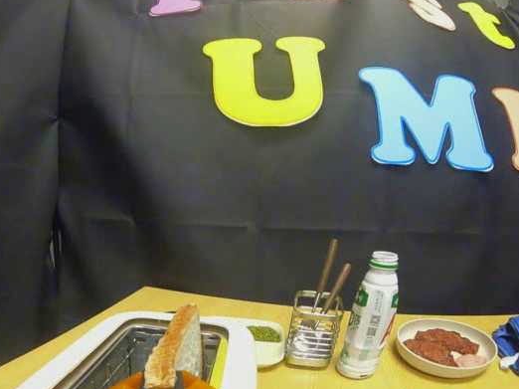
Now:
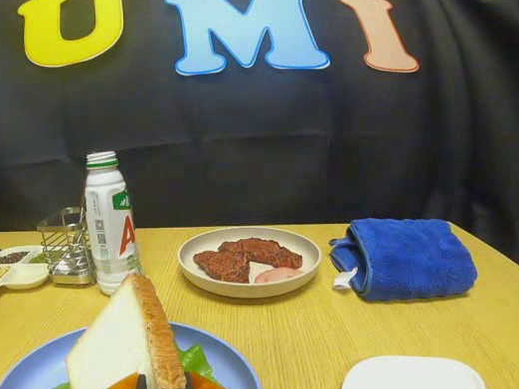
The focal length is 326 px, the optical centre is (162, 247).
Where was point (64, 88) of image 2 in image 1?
[255, 149]
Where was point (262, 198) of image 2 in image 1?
[428, 287]
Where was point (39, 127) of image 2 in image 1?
[231, 188]
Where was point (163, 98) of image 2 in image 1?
[356, 183]
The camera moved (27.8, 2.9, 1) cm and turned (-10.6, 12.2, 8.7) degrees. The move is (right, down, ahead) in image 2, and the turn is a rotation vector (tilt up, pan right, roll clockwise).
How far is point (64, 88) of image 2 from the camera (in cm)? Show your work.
In image 1: (255, 149)
Lens distortion: too large to triangulate
Estimated depth ≈ 68.6 cm
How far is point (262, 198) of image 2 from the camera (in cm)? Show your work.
In image 1: (428, 287)
Lens distortion: too large to triangulate
Estimated depth ≈ 70.0 cm
